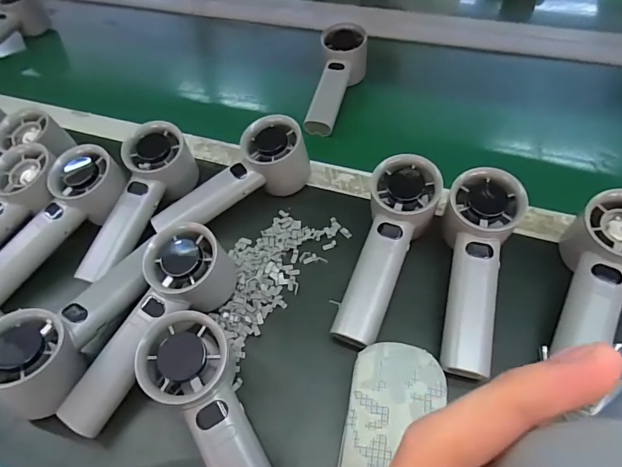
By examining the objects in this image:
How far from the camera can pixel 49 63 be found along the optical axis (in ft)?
2.357

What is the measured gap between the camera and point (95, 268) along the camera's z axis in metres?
0.344

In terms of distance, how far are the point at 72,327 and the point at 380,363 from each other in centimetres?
21.9

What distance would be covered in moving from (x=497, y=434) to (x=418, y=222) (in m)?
0.255

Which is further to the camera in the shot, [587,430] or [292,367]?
[292,367]

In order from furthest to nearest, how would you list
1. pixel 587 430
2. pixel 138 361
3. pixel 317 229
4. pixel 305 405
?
pixel 317 229
pixel 305 405
pixel 138 361
pixel 587 430

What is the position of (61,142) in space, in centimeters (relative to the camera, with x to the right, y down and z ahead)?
(-25.1, -9.1, 41.5)

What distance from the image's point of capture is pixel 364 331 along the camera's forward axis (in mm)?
303

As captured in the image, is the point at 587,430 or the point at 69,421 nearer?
the point at 587,430

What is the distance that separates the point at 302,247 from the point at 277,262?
27mm

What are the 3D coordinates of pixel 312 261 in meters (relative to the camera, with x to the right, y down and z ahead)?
(0.001, 0.024, 0.362)

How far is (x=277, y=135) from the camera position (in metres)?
0.381

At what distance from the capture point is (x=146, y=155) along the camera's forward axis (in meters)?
0.381

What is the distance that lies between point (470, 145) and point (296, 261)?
0.918 metres

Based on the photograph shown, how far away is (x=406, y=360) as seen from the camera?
27.8 centimetres

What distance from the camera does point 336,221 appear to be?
386 millimetres

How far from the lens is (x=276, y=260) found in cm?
36.3

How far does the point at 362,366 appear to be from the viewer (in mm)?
279

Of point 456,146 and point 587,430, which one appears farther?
point 456,146

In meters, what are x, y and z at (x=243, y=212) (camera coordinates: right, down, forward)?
(-0.064, -0.020, 0.394)

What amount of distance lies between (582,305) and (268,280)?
0.778 ft

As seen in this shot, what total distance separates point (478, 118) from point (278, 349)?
0.964 metres

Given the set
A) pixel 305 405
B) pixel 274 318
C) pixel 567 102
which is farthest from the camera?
pixel 567 102
